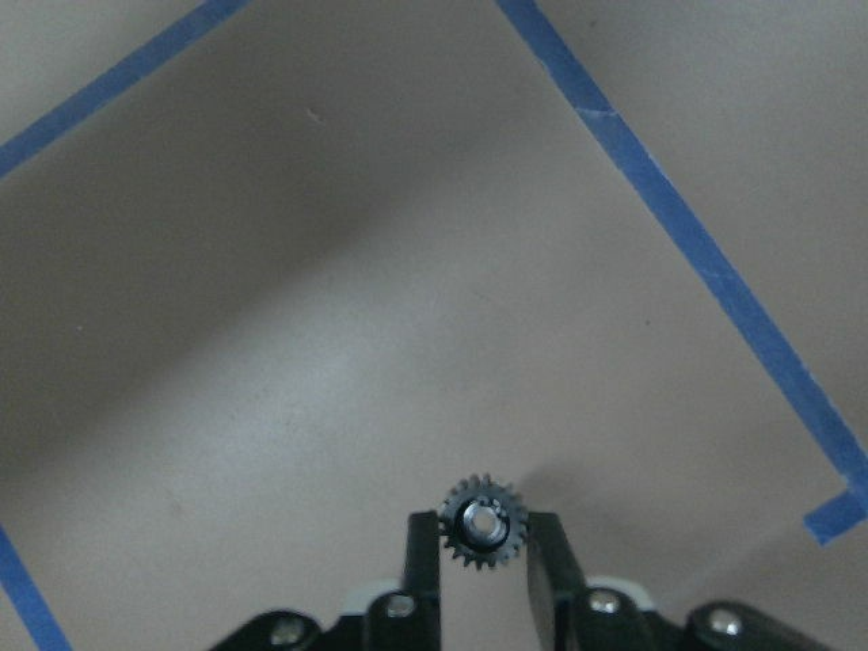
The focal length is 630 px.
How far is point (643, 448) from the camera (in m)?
0.191
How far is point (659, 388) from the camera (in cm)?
19.1
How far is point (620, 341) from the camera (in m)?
0.193
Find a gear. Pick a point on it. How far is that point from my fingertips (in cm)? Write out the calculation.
Where the fingertips would meet: pixel (483, 552), depth ≈ 16.0 cm
Gear: pixel (483, 516), depth ≈ 16.0 cm
Ahead = object depth - fingertip depth = 16.0 - 16.0 = 0.0 cm
Right of the fingertips ≈ 0.0 cm
Down from the fingertips ≈ -0.9 cm
Distance = √(ahead² + right² + down²) = √(0.0² + 0.0² + (-0.9)²) = 0.9 cm
